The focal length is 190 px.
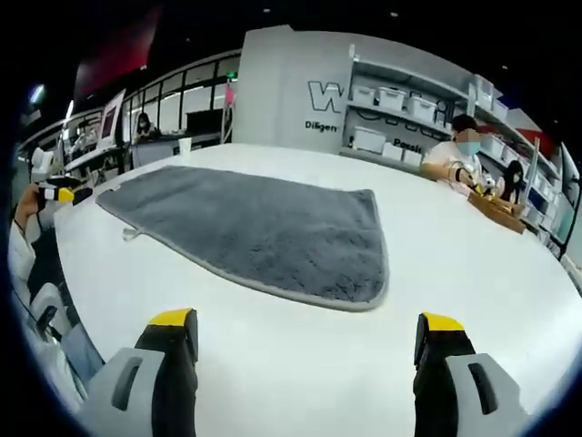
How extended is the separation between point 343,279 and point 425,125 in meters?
2.329

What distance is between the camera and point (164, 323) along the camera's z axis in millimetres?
73

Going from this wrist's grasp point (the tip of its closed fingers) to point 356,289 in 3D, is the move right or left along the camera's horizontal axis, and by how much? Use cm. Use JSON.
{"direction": "right", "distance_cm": 4.8}

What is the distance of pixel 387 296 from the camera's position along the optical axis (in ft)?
0.638

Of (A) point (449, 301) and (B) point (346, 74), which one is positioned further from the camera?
(B) point (346, 74)

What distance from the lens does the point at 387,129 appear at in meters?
2.260

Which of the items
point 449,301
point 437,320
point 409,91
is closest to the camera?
point 437,320

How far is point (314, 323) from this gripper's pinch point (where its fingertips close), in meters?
0.046

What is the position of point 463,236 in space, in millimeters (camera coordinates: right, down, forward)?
(403, 23, 356)

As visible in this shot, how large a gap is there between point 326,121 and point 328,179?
7.631 feet

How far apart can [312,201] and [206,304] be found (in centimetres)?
28.8

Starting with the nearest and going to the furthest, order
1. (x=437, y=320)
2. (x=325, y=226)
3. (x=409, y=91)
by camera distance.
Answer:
1. (x=437, y=320)
2. (x=325, y=226)
3. (x=409, y=91)

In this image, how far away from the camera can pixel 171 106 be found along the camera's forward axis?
3.141 metres

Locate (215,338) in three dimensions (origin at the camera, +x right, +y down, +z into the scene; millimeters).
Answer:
(-73, 94, 131)

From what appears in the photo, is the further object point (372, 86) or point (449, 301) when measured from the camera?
point (372, 86)

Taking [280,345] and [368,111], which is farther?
[368,111]

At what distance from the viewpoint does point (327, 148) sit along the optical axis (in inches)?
103.18

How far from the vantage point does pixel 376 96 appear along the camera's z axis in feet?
5.740

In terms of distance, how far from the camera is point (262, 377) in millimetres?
109

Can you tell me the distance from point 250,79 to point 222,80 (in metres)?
1.259

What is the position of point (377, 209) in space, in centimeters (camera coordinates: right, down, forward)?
(15.9, -3.6, 38.2)

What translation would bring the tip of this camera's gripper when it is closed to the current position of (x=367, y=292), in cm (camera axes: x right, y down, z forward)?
(6.1, 1.7, 6.6)

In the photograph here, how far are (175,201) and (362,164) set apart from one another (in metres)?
0.894

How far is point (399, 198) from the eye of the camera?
0.523 metres

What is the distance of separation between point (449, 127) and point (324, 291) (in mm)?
2745

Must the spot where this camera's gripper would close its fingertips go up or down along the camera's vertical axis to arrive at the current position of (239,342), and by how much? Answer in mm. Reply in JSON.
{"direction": "down", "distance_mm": 40}

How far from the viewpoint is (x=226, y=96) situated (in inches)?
86.02
